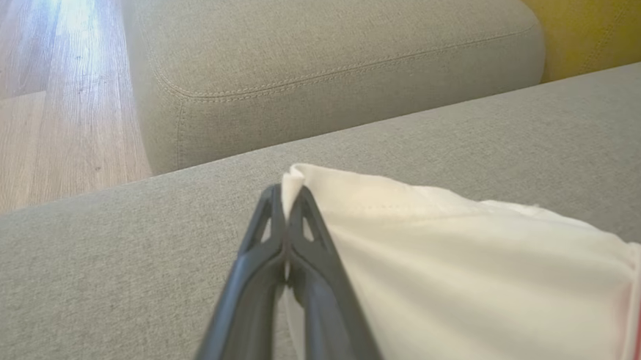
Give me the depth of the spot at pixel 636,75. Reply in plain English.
0.371 metres.
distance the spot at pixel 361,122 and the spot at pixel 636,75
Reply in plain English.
Around 0.275 metres.
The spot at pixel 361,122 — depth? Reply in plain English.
0.423 metres.
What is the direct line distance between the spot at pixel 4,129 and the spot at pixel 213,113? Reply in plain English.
That's roughly 0.748 metres.
